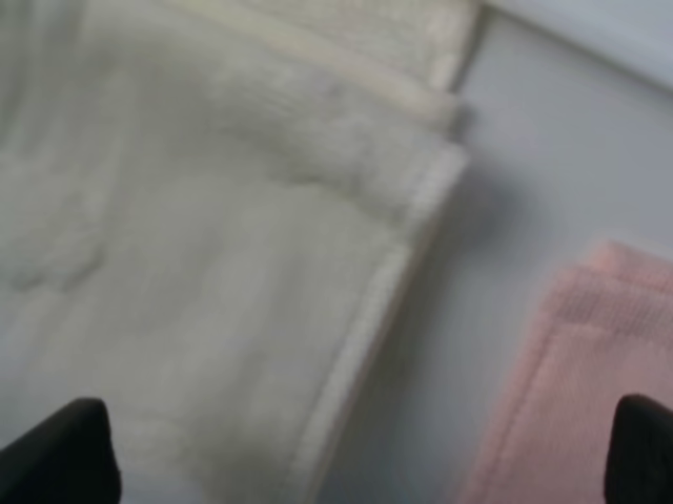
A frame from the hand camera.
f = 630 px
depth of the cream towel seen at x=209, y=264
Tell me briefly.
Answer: Close to 17.1 cm.
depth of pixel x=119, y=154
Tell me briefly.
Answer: Close to 17.1 cm.
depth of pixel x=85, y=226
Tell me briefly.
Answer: Close to 17.3 cm.
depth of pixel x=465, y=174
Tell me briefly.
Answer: Close to 15.8 cm.
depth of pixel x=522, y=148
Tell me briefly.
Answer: Close to 15.2 cm.
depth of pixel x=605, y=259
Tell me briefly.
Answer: Close to 15.9 cm.
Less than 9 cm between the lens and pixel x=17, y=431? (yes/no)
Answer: No.
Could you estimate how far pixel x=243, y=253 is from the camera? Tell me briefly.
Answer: Approximately 16.9 cm.
